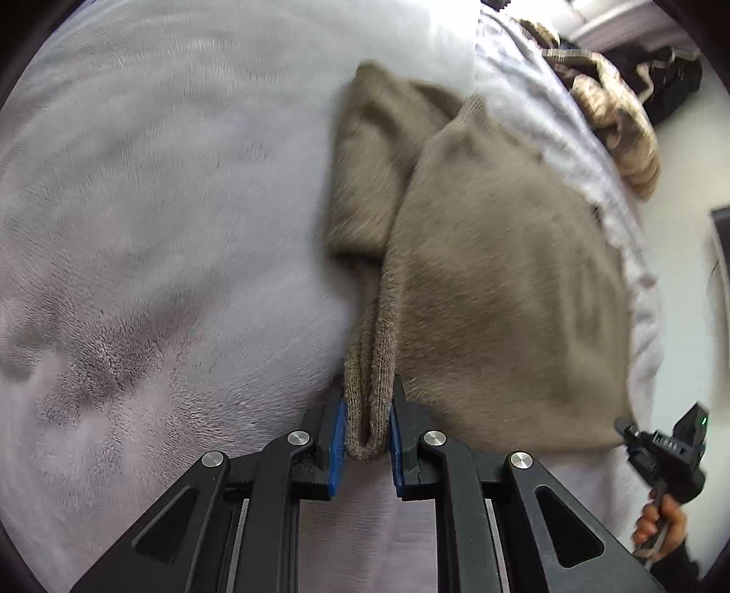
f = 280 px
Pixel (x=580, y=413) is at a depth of 168 mm.
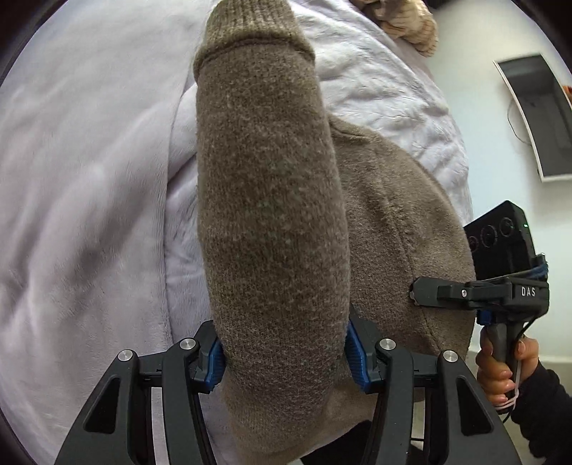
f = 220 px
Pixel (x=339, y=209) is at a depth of 79 mm.
